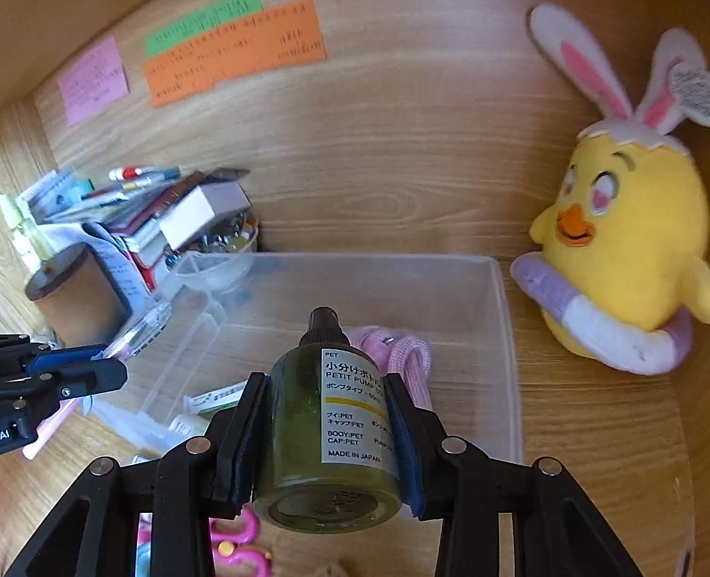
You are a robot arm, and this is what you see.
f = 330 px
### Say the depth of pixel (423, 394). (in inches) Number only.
7.7

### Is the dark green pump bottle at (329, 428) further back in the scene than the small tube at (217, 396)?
no

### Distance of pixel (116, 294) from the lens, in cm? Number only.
30.3

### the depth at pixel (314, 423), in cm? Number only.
7.9

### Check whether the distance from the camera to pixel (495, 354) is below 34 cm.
yes

